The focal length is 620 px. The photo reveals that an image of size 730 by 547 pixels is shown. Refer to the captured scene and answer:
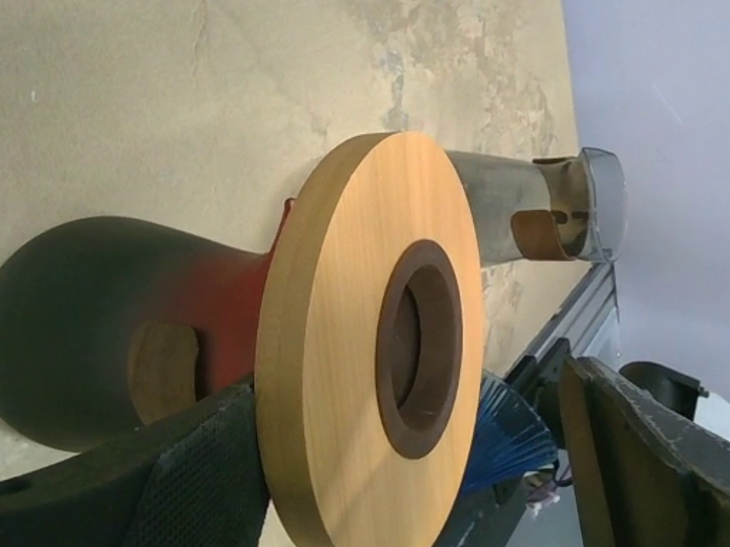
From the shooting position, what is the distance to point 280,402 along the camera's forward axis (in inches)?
4.63

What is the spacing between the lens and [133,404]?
20.7 cm

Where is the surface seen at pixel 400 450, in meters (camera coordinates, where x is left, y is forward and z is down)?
(-0.009, 0.151, 0.043)

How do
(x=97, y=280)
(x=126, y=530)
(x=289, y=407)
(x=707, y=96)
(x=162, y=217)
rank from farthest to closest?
(x=707, y=96)
(x=162, y=217)
(x=97, y=280)
(x=289, y=407)
(x=126, y=530)

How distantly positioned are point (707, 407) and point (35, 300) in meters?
0.486

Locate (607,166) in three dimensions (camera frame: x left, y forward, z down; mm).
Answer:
(-155, 373, -69)

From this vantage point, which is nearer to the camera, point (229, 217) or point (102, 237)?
point (102, 237)

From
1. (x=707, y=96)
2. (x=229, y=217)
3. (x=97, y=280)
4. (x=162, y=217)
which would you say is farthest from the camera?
(x=707, y=96)

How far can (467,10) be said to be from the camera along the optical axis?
488mm

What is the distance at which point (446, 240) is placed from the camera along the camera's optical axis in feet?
0.574

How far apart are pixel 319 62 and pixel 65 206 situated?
0.544 feet

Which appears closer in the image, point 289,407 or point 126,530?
point 126,530

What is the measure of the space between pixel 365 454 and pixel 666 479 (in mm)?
73

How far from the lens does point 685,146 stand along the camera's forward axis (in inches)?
26.52

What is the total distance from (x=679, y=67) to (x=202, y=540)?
72.1 cm

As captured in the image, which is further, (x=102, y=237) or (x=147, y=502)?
(x=102, y=237)

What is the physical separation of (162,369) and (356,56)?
251 mm

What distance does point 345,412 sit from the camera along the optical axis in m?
0.128

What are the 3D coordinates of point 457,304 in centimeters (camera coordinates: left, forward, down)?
(-2.8, 18.1, 0.9)

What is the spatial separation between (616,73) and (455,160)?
384 mm

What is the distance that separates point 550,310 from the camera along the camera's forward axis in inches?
25.22

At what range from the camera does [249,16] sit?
31.7 cm

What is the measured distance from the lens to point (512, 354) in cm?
56.7
